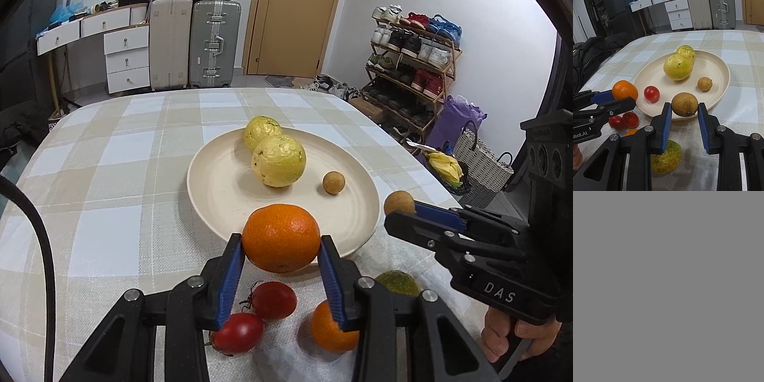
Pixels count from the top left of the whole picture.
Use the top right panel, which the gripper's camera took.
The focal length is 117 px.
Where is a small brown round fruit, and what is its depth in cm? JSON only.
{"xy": [685, 104], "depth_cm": 11.3}
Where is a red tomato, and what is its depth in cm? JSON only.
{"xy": [651, 93], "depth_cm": 20.2}
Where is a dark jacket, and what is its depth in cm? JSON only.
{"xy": [589, 58], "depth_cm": 58.8}
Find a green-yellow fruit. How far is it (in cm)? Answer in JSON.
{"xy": [667, 156], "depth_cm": 10.3}
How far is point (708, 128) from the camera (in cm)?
7.9
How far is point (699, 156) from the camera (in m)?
0.128
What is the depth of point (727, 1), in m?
1.240
